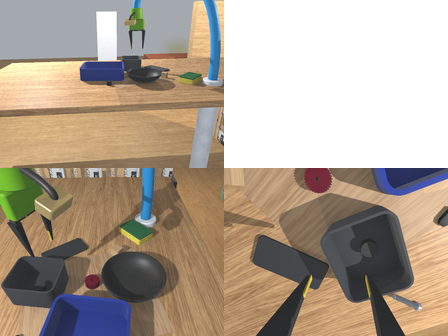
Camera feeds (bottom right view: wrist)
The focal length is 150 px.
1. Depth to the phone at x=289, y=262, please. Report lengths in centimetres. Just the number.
31.9
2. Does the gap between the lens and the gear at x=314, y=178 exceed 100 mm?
yes
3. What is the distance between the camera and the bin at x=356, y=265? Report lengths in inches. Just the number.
12.2
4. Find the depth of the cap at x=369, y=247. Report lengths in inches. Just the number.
10.7
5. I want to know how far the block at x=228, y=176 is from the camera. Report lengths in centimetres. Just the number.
24.5
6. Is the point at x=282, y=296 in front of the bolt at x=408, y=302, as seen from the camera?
no
